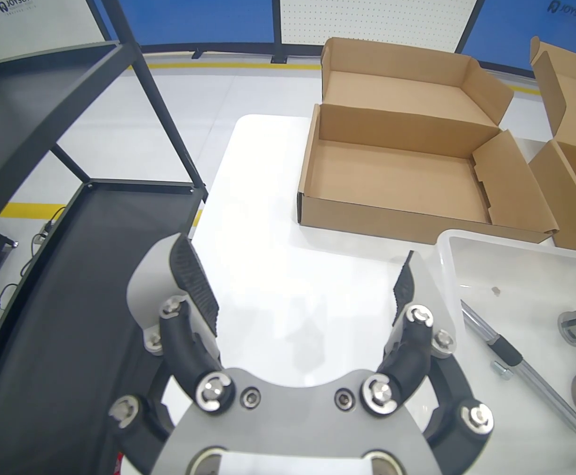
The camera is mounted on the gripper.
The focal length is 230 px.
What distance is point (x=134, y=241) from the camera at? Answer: Point (x=134, y=241) sits about 55.7 centimeters away.
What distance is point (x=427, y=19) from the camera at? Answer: Point (x=427, y=19) sits about 167.5 centimeters away.
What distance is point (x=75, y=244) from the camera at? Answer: Point (x=75, y=244) sits about 54.8 centimeters away.
